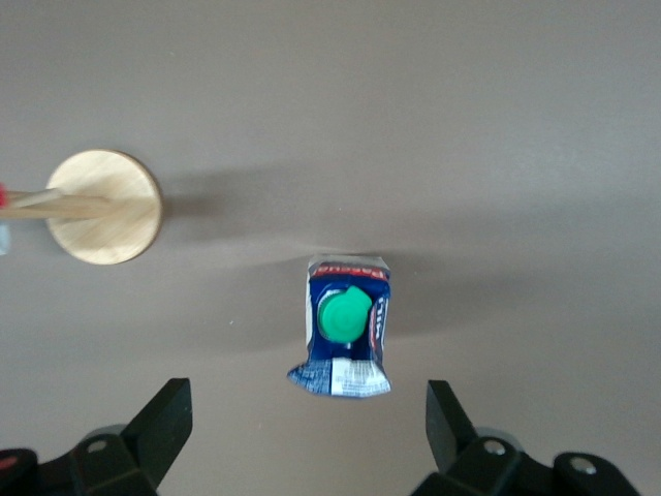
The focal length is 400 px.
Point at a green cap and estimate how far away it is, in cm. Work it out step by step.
Position in the image: (343, 310)
Edges: (335, 341), (351, 286)
Span in pixels = sqrt((351 - 335)**2 + (341 - 286)**2) = 57 px
Real span ~ 3.6 cm
Depth = focal length * real span / span in pixels = 400 * 3.6 / 57 = 25.3 cm
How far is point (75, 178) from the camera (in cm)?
42.5
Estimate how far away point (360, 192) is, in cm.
43.6
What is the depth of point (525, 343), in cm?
45.3
